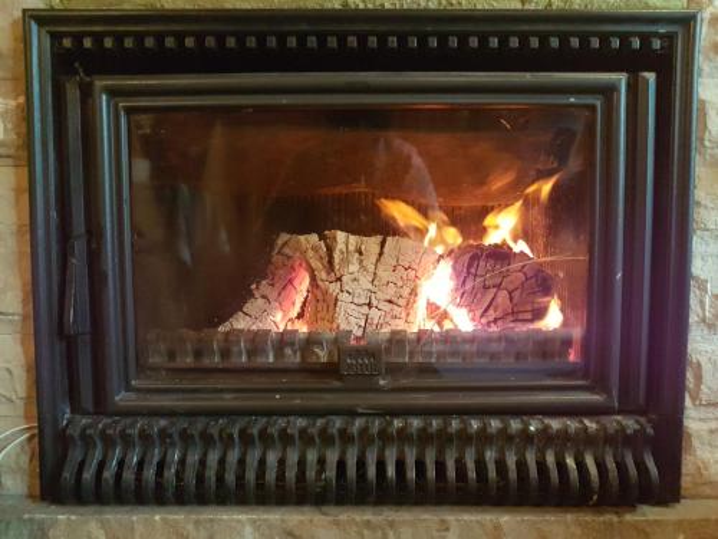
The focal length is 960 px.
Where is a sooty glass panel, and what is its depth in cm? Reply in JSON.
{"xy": [362, 235], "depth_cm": 117.1}
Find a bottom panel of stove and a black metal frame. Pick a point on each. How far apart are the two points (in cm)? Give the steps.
Bottom panel of stove: at (361, 459), depth ≈ 106.7 cm
Black metal frame: at (359, 75), depth ≈ 104.8 cm
Gap across the image ≈ 42.4 cm
Depth gap = 106.7 - 104.8 = 1.9 cm
Straight-line distance = sqrt(gap across the image^2 + depth gap^2) = sqrt(42.4^2 + 1.9^2) = 42.4 cm
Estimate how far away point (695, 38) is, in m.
1.026
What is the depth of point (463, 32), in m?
1.029
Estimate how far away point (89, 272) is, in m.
1.075
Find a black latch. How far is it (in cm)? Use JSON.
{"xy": [76, 288], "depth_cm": 106.6}
